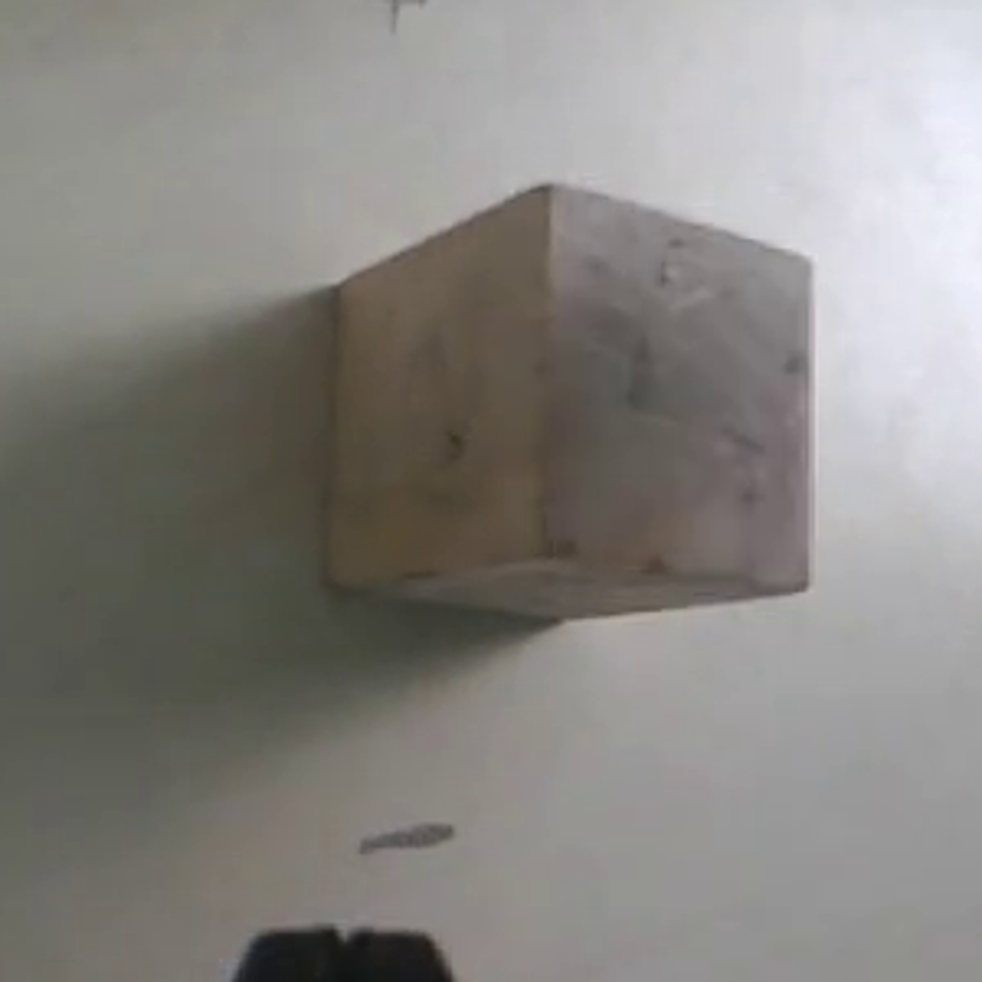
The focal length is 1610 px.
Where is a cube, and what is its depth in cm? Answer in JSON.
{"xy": [577, 378], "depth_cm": 14.8}
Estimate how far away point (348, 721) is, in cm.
18.9
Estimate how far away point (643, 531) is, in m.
0.151
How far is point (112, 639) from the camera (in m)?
0.174
